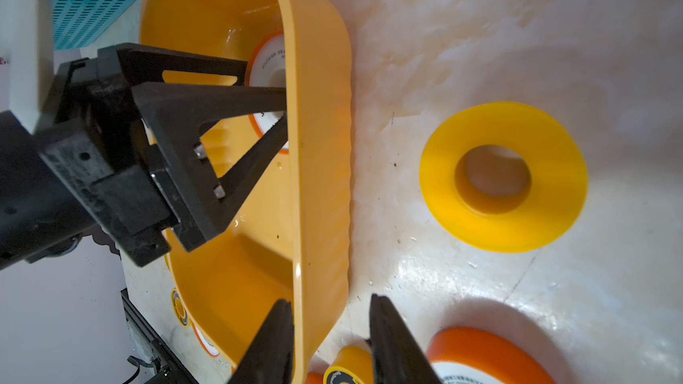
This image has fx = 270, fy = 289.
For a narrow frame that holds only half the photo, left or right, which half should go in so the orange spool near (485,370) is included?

right

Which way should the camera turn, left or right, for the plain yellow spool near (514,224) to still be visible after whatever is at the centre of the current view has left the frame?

right

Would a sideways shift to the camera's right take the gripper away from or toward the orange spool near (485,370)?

toward

